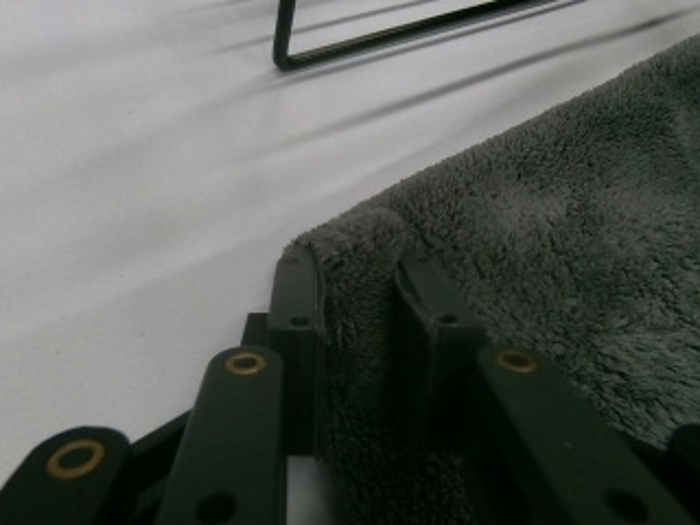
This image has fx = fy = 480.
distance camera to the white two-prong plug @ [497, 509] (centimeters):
not in the image
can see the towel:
yep
